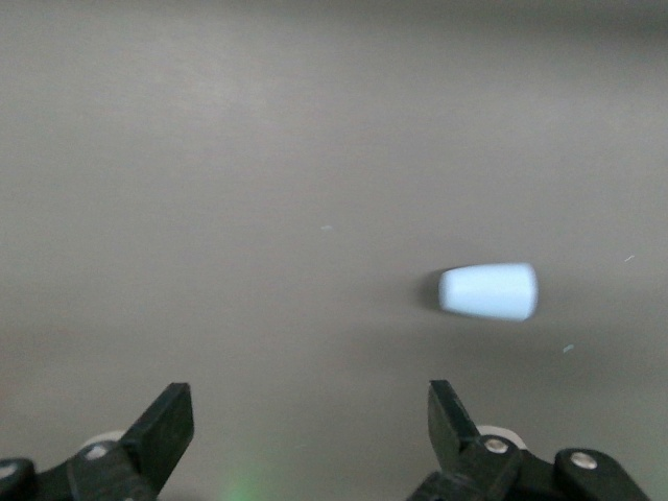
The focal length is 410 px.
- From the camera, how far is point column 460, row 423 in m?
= 0.118
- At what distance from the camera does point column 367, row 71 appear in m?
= 0.532
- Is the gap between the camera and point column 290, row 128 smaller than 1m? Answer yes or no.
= yes
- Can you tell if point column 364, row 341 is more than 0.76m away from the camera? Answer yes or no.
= no
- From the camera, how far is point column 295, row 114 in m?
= 0.540
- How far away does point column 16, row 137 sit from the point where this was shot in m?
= 0.538
